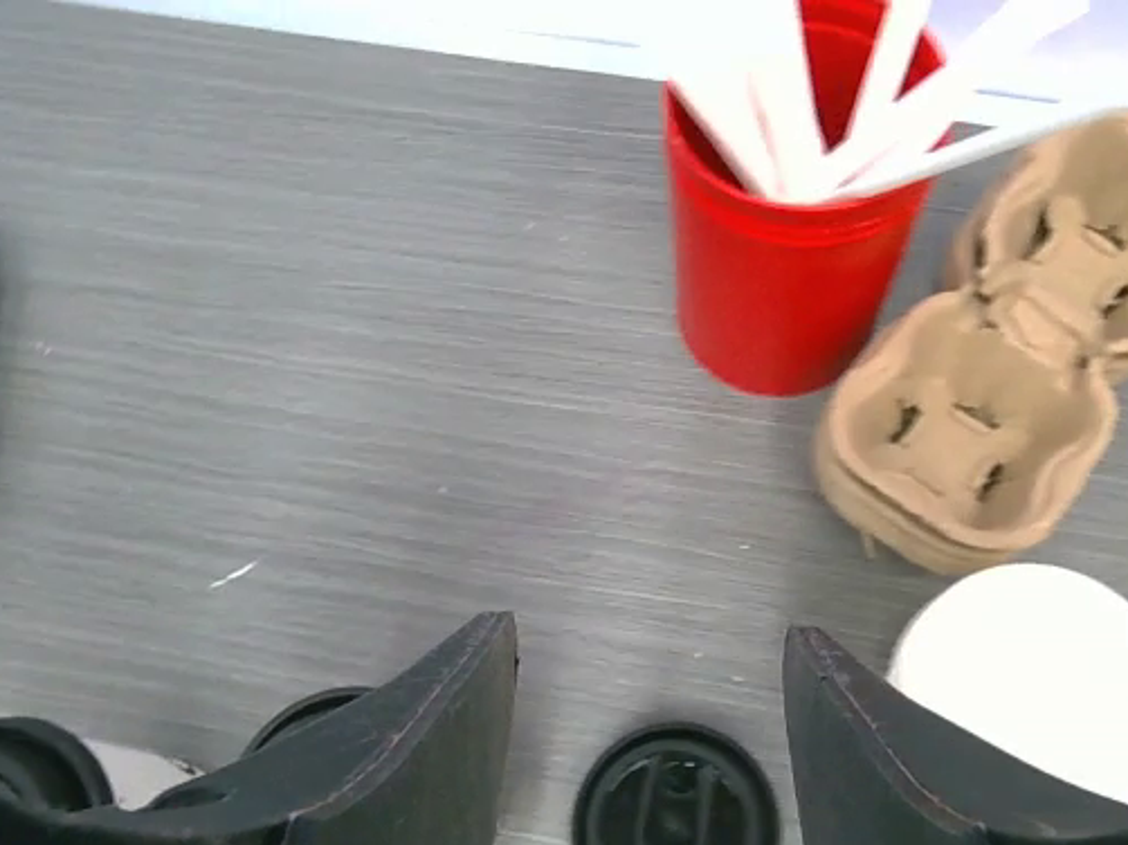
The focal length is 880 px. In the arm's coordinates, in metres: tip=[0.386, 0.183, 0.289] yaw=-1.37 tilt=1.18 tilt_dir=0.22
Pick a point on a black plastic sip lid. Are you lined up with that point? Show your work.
Black plastic sip lid: at (675, 814)
Going straight down, the gripper lands at: (685, 748)
Error right in the image ≈ -0.005 m
Error up in the image ≈ -0.025 m
Image right, in the arm's axes = (cos(yaw), sin(yaw)) = (cos(-1.37), sin(-1.37)) = (0.199, -0.980)
Image up, in the arm's axes = (-sin(yaw), cos(yaw)) = (0.980, 0.199)
Move = error right · image right + error up · image up = -0.005 · (0.199, -0.980) + (-0.025) · (0.980, 0.199) = (-0.025, 0.000) m
Target = tip + move = (0.386, 0.183) + (-0.025, 0.000) = (0.361, 0.183) m
Distance to move = √((-0.025)² + 0.000²) = 0.025 m
Lined up (within 0.02 m)? 0.025 ≥ 0.02, so no
